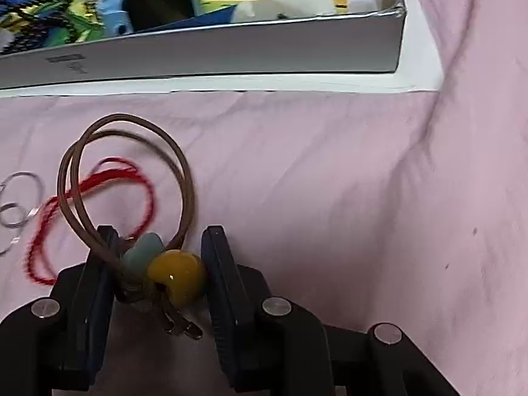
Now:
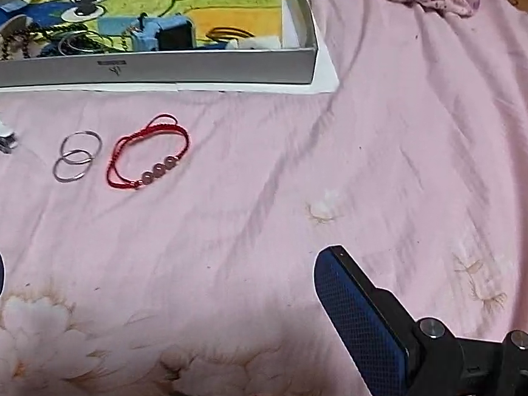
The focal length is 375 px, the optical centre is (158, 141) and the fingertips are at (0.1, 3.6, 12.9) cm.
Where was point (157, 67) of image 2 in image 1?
[132, 58]
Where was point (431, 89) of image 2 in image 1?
out of view
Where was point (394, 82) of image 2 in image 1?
out of view
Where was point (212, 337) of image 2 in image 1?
out of view
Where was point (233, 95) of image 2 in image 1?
[257, 101]
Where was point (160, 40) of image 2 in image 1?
[132, 12]
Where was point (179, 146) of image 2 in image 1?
[141, 211]
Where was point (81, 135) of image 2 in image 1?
[21, 177]
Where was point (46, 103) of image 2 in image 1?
out of view
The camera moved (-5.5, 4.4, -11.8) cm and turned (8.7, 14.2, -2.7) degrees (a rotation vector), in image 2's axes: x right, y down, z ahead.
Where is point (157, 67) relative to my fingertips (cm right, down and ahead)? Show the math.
Same point in image 1: (132, 58)
Lens distortion: small
Without the rotation = (132, 58) rotated by (-8.7, -14.2, 2.7) degrees = (39, 111)
Disparity in x = 39 − 157 = -118 px
Pixels from centre = 39 − 158 = -119 px
Depth = (focal length × move right − pixels from centre × move ahead) / disparity = (375 × (-5.5) − (-119) × (-11.8)) / (-118) = (-2062.5 − 1404.2) / (-118) = -3466.7 / (-118) = 29.4 cm
Right of the camera = (x − centre x) × depth / focal length = (157 − 158) × 29.4 / 375 = -0.1 cm
Down from the camera = (y − centre y) × depth / focal length = (67 − 141) × 29.4 / 375 = -5.8 cm
From the fingertips = (right, down, depth) − fingertips = (-0.1, -5.8, 29.4) − (0.1, 3.6, 12.9) = (-0.2, -9.4, 16.5) cm
Between the fingers? no
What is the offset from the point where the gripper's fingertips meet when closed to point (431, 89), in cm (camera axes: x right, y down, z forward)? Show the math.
Same point in image 1: out of view, so can't triangulate
Depth ≈ 24.2 cm
Right of the camera ≈ 22.1 cm
Down from the camera ≈ -4.2 cm
From the fingertips = (right, down, depth) − fingertips = (22.1, -4.2, 24.2) − (0.1, 3.6, 12.9) = (22.0, -7.8, 11.3) cm
Between the fingers? no
